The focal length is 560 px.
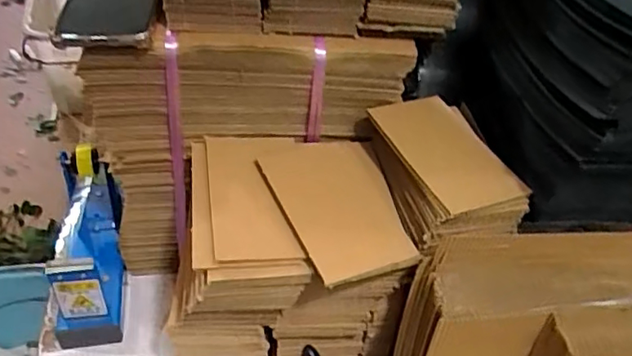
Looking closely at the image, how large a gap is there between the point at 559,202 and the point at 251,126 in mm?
274

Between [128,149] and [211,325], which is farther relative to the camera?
[128,149]

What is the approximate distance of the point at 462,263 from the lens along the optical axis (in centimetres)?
41.3

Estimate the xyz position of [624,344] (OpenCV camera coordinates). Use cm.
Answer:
(22.3, 12.0, 40.7)

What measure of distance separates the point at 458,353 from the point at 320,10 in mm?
292

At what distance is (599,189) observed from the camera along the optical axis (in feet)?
1.397

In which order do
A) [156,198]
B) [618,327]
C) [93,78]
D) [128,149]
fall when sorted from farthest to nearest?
[156,198] > [128,149] > [93,78] > [618,327]

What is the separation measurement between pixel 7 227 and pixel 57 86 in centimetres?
88.6

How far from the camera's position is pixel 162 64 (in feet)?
1.520

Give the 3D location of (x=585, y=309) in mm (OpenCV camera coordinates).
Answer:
(199, 97, 415)

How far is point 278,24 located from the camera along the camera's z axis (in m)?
0.469

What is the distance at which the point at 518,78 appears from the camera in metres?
0.496

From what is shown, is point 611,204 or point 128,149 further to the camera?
point 128,149

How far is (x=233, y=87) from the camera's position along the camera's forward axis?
49.6 cm

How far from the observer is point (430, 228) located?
17.44 inches

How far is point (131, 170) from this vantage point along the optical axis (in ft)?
1.769

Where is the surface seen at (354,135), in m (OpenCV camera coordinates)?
(0.038, -0.042, 0.557)

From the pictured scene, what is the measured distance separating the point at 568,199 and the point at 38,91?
8.514ft

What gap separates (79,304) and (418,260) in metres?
0.338

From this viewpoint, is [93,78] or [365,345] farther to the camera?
[365,345]

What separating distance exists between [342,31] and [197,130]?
16.5cm

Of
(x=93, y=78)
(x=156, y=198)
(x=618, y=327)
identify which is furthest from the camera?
(x=156, y=198)

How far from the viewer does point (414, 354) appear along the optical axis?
1.513ft
